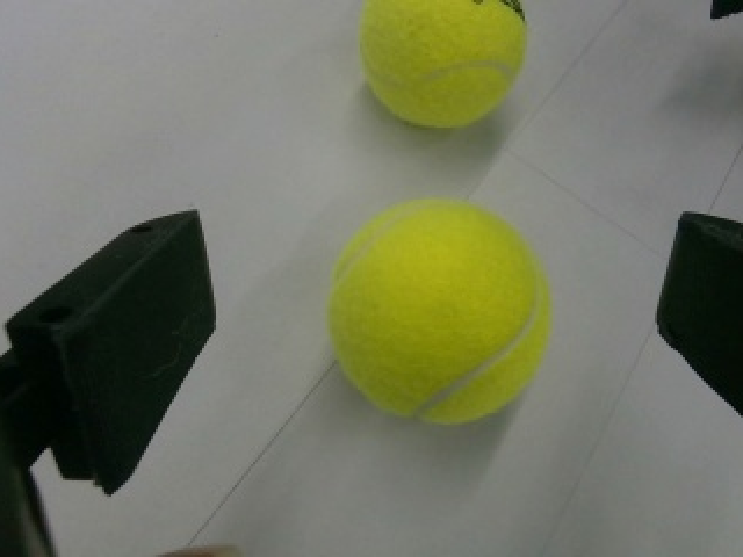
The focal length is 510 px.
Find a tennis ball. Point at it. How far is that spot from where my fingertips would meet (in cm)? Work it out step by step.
Where the fingertips would meet: at (426, 256), depth ≈ 10.8 cm
Tennis ball: at (439, 309), depth ≈ 12.4 cm
Forward = object depth - fingertip depth = 12.4 - 10.8 = 1.6 cm
Right of the fingertips ≈ 0.4 cm
Down from the fingertips ≈ 1.2 cm
Total distance = √(forward² + right² + down²) = √(1.6² + 0.4² + 1.2²) = 2.0 cm
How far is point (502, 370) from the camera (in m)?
0.131
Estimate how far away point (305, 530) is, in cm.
15.4
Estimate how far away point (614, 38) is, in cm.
27.3
